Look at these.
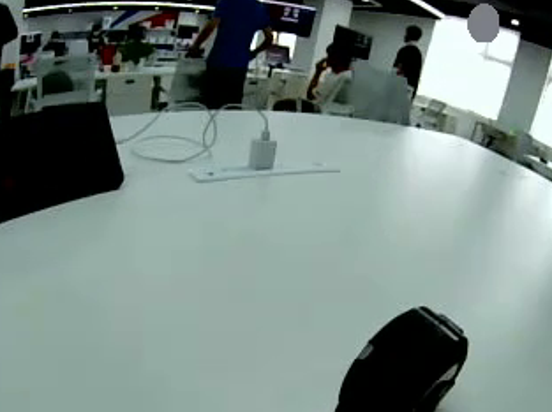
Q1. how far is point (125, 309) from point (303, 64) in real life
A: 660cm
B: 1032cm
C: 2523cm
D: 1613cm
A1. A

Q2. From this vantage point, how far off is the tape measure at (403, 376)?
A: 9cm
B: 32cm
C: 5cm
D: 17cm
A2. D

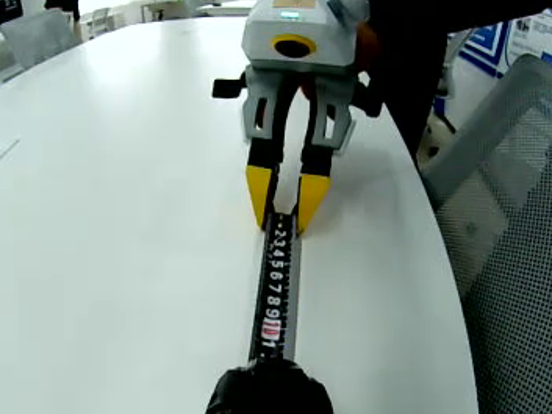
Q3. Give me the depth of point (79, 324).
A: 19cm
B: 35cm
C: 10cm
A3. A

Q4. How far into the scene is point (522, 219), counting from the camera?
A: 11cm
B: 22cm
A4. B

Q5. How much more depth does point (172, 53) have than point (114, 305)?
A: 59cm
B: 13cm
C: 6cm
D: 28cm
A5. A

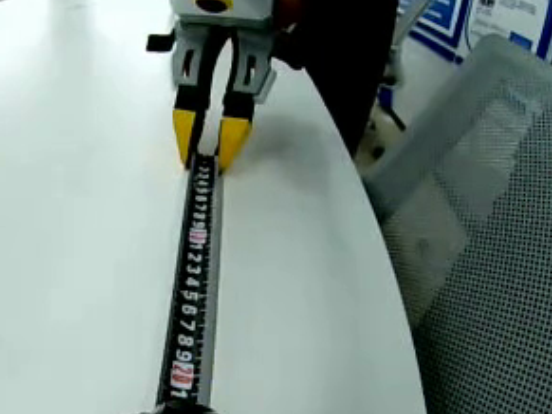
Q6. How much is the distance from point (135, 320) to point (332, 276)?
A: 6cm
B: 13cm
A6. B

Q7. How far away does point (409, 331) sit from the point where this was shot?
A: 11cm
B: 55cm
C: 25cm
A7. C

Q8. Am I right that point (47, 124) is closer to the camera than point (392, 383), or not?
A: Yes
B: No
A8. B

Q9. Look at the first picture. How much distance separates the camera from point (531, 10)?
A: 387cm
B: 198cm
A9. A

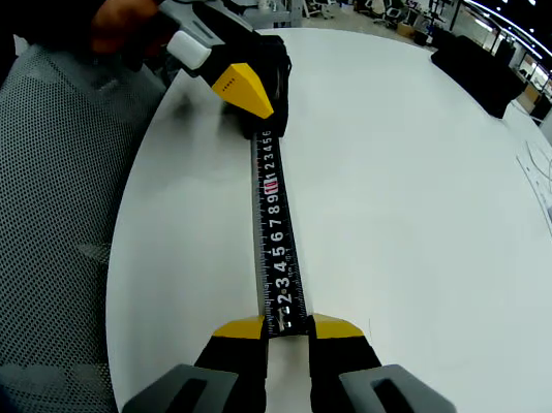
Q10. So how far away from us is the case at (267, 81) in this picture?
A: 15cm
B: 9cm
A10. A

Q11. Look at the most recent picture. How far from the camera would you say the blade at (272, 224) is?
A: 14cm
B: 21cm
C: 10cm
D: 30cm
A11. A

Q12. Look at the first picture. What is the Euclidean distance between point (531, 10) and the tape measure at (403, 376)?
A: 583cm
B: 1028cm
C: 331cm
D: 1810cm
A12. A

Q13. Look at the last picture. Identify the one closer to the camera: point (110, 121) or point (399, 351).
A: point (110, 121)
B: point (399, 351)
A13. B

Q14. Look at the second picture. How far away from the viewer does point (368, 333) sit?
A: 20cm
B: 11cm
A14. A

